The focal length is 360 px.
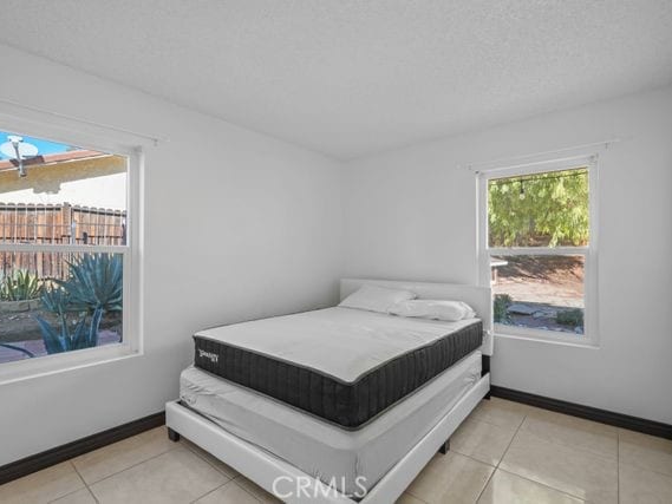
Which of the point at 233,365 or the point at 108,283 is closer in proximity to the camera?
the point at 233,365

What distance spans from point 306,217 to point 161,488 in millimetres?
2656

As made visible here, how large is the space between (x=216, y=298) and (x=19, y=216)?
1.39 m

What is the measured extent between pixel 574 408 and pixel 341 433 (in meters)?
2.24

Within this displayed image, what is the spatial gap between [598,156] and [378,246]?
6.79 feet

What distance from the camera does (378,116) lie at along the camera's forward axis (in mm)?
3022

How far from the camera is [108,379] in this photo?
2.30m

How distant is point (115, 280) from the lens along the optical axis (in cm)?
248

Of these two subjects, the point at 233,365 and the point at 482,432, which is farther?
the point at 482,432

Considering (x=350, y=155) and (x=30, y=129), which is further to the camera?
(x=350, y=155)

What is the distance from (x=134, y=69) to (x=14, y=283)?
1490 millimetres

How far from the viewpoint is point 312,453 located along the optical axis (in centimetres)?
161

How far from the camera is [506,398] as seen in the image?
123 inches

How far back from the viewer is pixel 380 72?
2315 millimetres

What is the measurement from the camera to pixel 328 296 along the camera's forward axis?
164 inches

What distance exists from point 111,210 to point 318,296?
87.7 inches

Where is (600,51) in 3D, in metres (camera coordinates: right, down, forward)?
(1.50, -1.14, 2.11)

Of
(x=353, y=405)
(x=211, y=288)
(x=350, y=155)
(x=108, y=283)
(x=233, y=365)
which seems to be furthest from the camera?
(x=350, y=155)

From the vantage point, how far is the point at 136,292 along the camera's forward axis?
2536 mm

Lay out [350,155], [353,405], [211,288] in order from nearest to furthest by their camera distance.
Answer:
[353,405] → [211,288] → [350,155]

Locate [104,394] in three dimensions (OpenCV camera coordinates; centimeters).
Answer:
(-152, 93, 228)

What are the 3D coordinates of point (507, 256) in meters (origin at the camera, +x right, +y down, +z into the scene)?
(1.54, 0.04, 3.32)

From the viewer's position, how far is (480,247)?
11.2 ft
